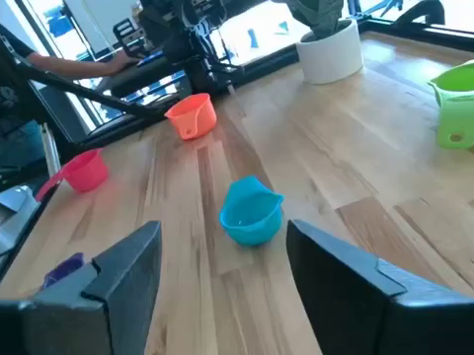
[request] What planar nudge makes the fingers point straight at the green measuring cup?
A: right: 28 cm / up: 4 cm B: left: 28 cm / up: 4 cm C: right: 28 cm / down: 4 cm D: left: 28 cm / down: 4 cm
[reply] A
[request] For the next grasp on the blue bowl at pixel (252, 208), shift left or shift right?
A: left B: right
[reply] B
[request] If the hand keeps moving straight where it points, how far until the fingertips are level with the blue bowl?
A: 20 cm B: 32 cm
[reply] A
[request] the depth at the green measuring cup?
A: 66 cm B: 18 cm C: 34 cm
[reply] C
